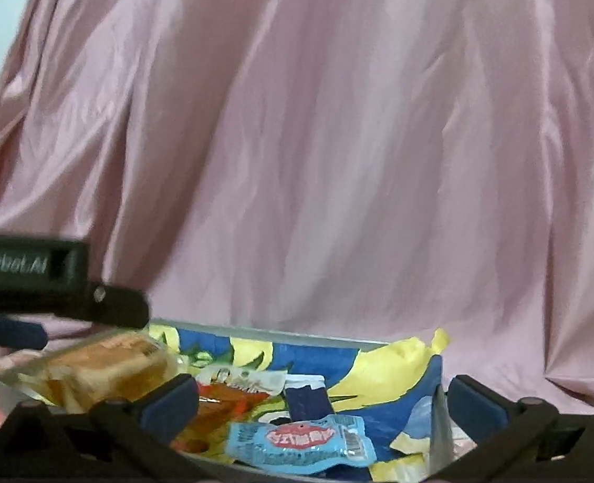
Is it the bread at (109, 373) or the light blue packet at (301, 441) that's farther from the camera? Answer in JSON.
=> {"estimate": "bread"}
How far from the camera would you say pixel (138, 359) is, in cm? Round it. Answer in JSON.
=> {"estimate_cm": 29}
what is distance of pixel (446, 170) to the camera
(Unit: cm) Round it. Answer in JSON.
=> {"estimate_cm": 43}
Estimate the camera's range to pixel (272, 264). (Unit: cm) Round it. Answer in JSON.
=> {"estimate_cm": 50}
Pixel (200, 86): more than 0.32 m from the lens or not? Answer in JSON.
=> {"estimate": true}
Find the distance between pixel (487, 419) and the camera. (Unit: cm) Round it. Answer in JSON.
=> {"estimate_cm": 9}
